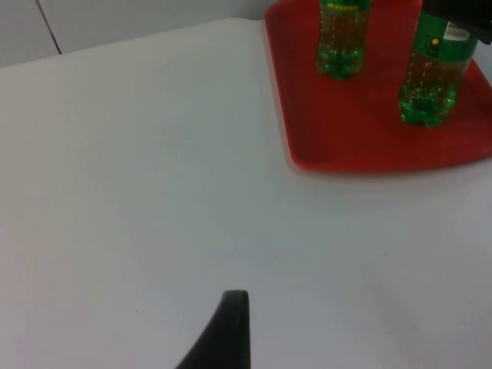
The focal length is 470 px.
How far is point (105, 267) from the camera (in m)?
0.47
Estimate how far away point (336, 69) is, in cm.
61.6
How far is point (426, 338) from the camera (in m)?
0.40
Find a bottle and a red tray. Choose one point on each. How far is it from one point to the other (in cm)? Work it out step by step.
Bottle: pixel (340, 51), depth ≈ 59.8 cm
Red tray: pixel (344, 126), depth ≈ 56.6 cm
Difference in the image plane ≈ 9.8 cm
Depth difference = 59.8 − 56.6 = 3.2 cm
Total distance = √(difference in the image plane² + depth difference²) = √(9.8² + 3.2²) = 10.3 cm
